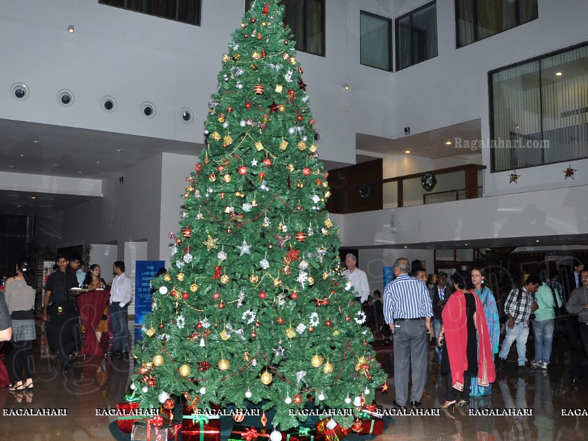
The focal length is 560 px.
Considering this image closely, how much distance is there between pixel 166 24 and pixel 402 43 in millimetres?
7277

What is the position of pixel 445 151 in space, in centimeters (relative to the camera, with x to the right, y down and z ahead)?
(478, -219, 1808)

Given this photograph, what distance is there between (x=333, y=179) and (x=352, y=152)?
4445mm

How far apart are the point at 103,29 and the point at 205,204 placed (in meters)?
8.13

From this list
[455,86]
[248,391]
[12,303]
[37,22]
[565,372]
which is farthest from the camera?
[455,86]

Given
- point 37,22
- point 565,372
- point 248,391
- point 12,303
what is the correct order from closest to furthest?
point 248,391 < point 12,303 < point 565,372 < point 37,22

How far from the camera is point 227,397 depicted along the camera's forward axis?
4522 millimetres

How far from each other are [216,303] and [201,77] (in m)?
9.00

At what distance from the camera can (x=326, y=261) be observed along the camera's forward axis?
521cm

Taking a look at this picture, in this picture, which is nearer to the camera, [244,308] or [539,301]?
[244,308]

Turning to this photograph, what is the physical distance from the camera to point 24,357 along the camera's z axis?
6.72 meters

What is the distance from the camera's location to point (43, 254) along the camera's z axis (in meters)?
20.2

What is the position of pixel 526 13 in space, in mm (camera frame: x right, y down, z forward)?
(5499, -4902, 13605)

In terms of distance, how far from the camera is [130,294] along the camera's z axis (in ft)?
34.1

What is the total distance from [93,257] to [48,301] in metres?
10.6

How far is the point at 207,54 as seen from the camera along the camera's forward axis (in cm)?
1279

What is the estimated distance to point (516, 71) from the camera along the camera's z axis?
543 inches

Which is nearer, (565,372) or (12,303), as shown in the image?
(12,303)

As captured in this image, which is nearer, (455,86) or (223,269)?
(223,269)

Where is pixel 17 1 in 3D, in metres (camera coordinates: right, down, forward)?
(-5.33, -4.21, 10.62)

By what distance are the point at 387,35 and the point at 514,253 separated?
871cm

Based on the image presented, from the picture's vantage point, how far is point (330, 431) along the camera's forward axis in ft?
15.8

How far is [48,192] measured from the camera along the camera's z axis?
1723 centimetres
